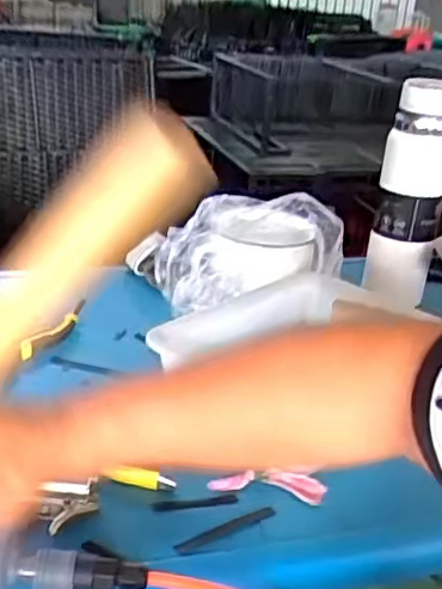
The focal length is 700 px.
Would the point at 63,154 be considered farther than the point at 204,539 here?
Yes

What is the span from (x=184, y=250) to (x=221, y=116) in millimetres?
1393

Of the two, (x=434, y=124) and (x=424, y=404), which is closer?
(x=424, y=404)

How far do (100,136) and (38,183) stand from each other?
0.898ft

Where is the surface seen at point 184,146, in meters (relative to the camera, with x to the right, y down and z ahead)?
(-0.112, -0.452, 2.202)

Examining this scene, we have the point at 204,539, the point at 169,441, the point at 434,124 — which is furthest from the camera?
the point at 434,124

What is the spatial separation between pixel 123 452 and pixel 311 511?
0.918 ft

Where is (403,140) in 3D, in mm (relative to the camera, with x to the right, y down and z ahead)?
(218, -184, 862)

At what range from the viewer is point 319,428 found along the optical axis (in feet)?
1.164

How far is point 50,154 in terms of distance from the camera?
206.1 cm

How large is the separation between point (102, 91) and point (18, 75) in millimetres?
301

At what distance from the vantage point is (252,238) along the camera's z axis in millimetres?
914

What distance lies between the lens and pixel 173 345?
670mm

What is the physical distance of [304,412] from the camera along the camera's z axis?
35.2 cm

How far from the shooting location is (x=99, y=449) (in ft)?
1.017

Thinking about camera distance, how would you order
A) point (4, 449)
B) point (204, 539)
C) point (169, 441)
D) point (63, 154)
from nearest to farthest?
point (4, 449) → point (169, 441) → point (204, 539) → point (63, 154)

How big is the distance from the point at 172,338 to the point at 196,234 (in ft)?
0.901

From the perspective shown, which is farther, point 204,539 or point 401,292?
point 401,292

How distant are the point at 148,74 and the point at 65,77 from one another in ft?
0.808

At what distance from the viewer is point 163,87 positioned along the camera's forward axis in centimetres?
218.8

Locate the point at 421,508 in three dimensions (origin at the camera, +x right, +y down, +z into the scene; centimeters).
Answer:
(16.3, 17.4, 56.3)

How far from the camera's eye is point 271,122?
7.638 feet

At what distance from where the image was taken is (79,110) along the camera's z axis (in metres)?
2.133
